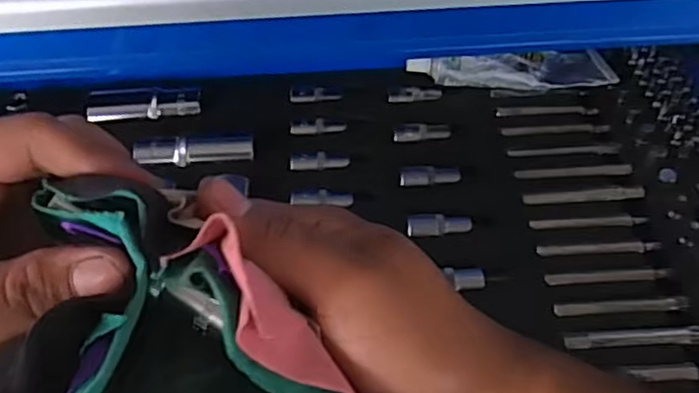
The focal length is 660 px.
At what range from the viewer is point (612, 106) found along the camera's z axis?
451 mm

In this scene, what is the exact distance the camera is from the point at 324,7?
1.292 feet

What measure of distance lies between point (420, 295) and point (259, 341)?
5.5 centimetres

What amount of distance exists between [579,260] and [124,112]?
1.026 ft

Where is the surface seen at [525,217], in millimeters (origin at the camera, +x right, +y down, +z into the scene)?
(104, 12, 391)

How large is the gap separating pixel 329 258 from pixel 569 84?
0.311 m

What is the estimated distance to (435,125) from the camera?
1.460ft

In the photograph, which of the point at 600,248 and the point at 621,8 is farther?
the point at 621,8

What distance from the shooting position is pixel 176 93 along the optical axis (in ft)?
1.517

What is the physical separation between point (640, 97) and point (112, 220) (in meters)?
0.364

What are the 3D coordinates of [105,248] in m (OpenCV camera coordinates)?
(-0.075, 0.016, 0.204)

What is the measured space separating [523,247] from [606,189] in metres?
0.069

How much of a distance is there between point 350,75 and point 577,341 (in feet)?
0.808

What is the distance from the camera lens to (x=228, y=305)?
19.0cm

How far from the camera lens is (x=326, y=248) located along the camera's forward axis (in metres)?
0.210

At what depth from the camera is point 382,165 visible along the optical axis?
1.385ft

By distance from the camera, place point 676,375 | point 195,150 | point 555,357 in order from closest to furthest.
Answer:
1. point 555,357
2. point 676,375
3. point 195,150

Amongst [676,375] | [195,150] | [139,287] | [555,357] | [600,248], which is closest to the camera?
[139,287]

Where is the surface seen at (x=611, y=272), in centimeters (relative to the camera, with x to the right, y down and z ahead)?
(14.4, 4.2, 36.5)

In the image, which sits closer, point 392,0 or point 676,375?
point 676,375

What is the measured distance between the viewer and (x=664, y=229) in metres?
0.384

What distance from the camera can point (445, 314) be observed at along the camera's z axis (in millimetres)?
214
